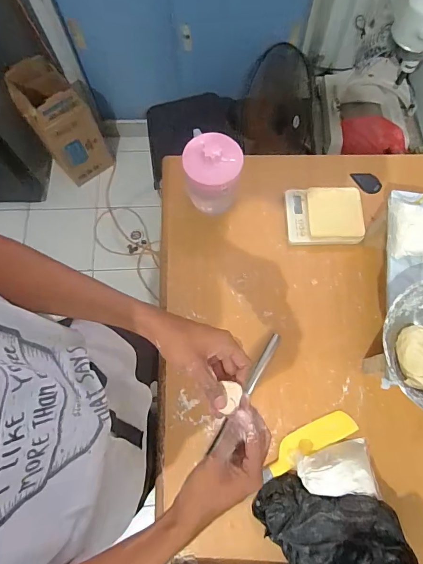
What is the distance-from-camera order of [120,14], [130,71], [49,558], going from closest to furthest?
1. [49,558]
2. [120,14]
3. [130,71]

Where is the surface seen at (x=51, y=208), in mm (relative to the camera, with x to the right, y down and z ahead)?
(-691, -322, 1671)

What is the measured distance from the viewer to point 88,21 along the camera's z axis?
59.23 inches

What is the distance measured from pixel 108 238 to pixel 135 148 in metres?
0.47

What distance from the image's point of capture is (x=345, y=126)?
161.8 cm

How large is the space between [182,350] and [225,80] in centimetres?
144.0

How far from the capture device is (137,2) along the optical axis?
140.6 centimetres

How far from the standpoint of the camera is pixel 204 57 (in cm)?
150.8

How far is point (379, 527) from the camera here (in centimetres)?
58.0

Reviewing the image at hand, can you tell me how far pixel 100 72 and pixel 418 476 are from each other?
1819 mm

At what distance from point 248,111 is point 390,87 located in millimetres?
697

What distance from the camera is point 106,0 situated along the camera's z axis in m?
1.43

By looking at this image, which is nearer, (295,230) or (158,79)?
(295,230)

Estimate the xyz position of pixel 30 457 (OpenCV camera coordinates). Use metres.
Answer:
(-0.166, 0.162, 0.352)

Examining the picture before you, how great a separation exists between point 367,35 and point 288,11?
0.34 m

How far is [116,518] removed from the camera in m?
0.51

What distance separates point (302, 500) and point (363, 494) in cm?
10.9

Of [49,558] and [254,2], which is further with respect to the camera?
[254,2]

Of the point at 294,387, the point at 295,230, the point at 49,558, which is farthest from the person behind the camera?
the point at 295,230

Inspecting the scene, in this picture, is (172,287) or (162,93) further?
(162,93)

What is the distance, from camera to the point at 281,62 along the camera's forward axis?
1365 mm

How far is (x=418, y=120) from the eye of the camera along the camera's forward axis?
159.3cm

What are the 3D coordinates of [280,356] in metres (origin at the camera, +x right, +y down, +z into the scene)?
(0.148, 0.158, 0.763)
